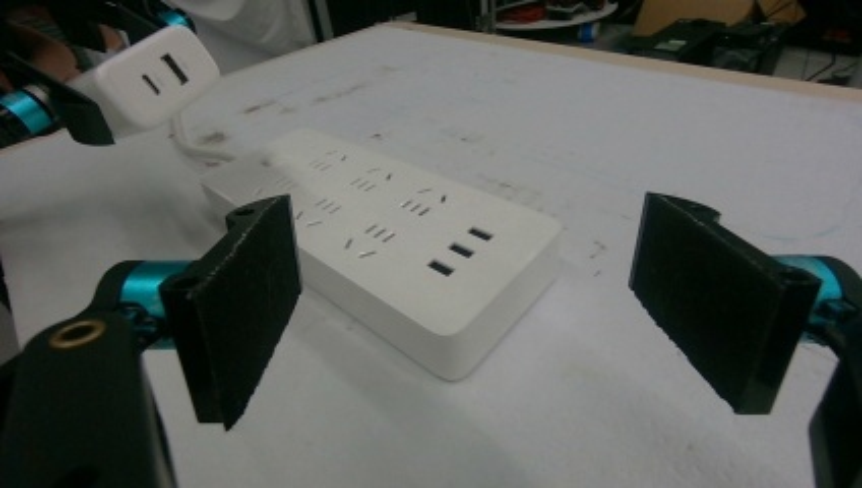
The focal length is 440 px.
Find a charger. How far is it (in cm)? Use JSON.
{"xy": [161, 72], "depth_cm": 17.7}
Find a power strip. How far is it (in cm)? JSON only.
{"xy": [407, 261], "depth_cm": 19.6}
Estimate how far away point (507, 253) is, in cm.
19.2
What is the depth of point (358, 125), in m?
0.39
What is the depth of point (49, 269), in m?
0.27
